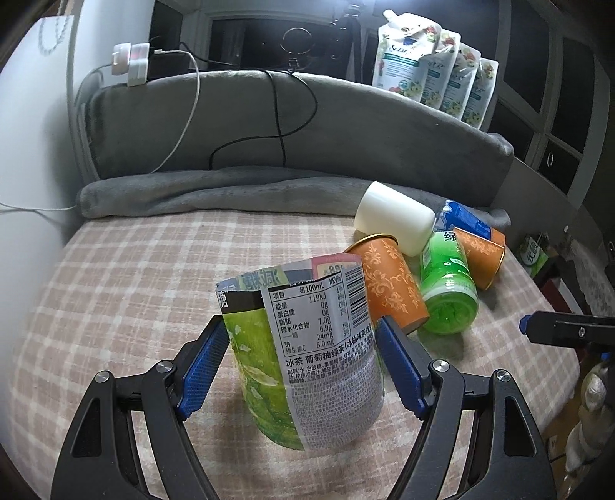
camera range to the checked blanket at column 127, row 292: 19.4 centimetres
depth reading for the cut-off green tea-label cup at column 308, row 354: 8.6 centimetres
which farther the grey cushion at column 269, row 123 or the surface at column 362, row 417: the grey cushion at column 269, row 123
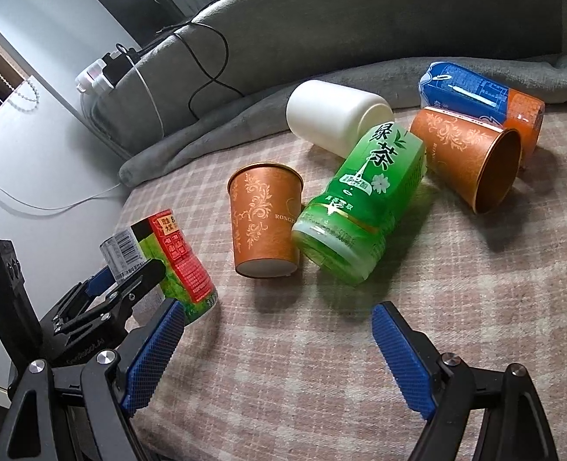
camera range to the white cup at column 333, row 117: 22.1 centimetres
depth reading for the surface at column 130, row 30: 58.4 centimetres
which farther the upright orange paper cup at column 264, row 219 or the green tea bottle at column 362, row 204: the upright orange paper cup
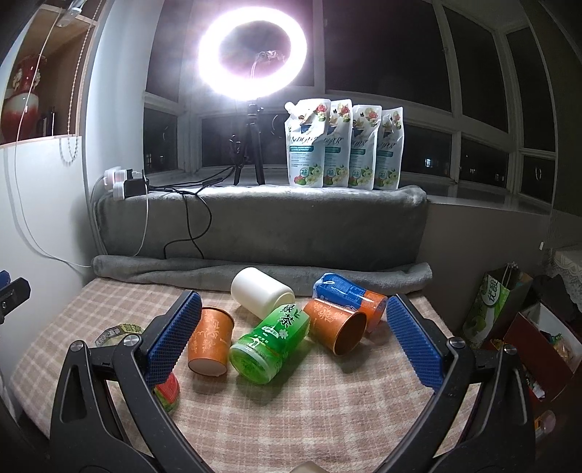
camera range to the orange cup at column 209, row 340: 24.8 centimetres
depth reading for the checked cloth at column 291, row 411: 20.0 centimetres
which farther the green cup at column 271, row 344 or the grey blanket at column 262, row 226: the grey blanket
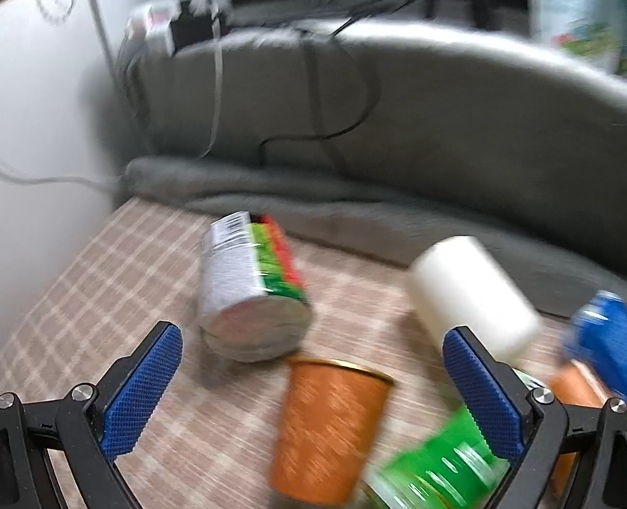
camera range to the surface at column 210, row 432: 20.9 centimetres
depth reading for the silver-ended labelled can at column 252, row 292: 19.3 centimetres
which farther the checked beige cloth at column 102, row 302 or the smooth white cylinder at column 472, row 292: the checked beige cloth
